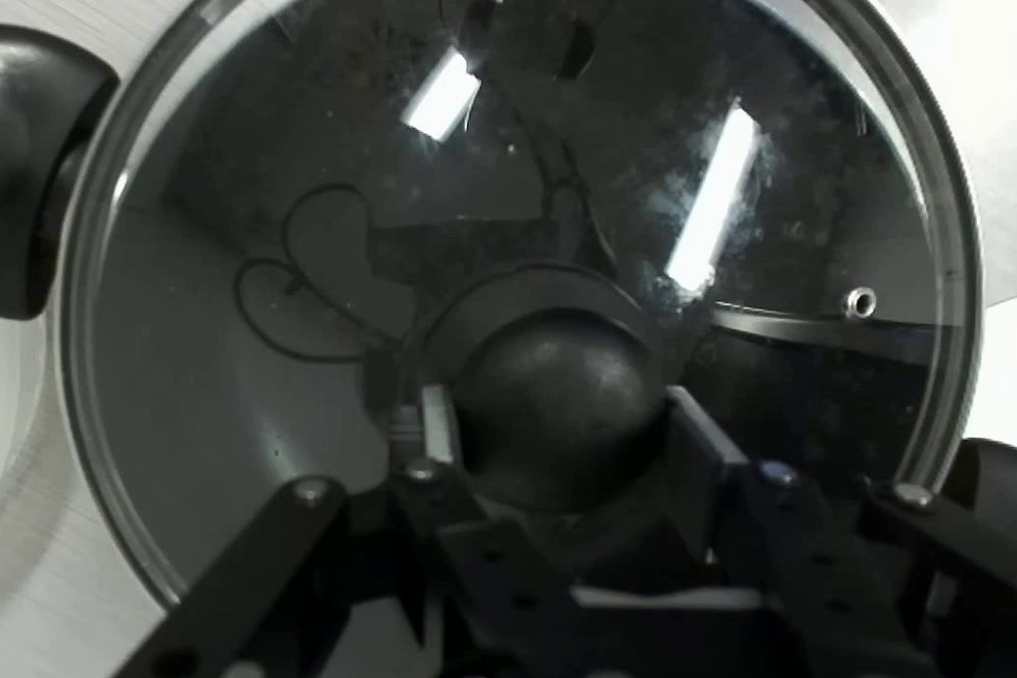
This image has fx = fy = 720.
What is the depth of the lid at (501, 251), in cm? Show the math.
Physical size: about 25.2 cm
Opposite edges: (63, 320), (962, 180)
Apparent size = sqrt((962 - 63)^2 + (320 - 180)^2) = 910 px
Depth = focal length * physical size / apparent size = 720 * 25.2 / 910 = 19.9 cm
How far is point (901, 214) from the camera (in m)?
0.20
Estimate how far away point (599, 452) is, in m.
0.15
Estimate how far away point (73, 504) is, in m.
0.33
